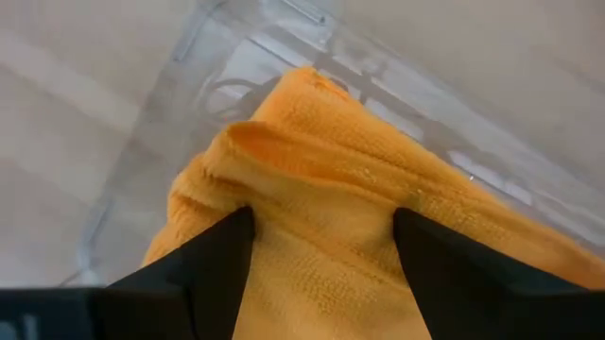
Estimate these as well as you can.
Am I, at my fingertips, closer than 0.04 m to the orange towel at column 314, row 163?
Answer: Yes
